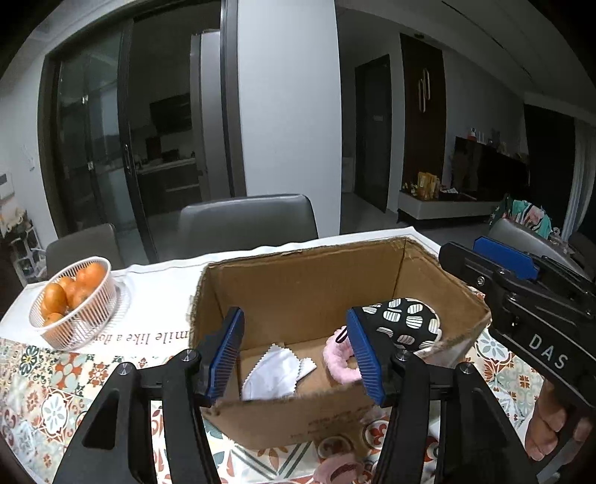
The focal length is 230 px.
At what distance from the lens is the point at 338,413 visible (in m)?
0.134

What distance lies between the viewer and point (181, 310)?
37.2cm

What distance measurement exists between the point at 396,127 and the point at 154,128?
3256mm

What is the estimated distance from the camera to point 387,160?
8.265 ft

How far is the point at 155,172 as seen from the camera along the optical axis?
2652mm

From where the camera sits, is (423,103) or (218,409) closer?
(218,409)

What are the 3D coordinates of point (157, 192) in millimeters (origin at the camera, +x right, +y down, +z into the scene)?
(-1975, -868, 2766)

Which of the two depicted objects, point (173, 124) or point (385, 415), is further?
point (173, 124)

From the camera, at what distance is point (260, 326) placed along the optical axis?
27.0 centimetres

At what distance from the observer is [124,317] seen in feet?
1.131

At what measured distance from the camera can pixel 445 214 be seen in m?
2.122

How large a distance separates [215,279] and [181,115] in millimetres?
3418

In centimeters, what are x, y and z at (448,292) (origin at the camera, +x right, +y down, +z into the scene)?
(15.1, 3.9, 18.8)

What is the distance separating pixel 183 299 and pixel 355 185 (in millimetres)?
3526

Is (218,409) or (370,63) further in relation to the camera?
(370,63)

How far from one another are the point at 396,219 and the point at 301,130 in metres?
1.833

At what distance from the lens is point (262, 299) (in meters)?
0.249

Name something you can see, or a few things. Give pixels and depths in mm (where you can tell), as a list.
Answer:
- white ribbed basket (80,320)
- brown cardboard box (298,283): 248 mm
- white cloth (276,372): 251 mm
- tablecloth (41,395)
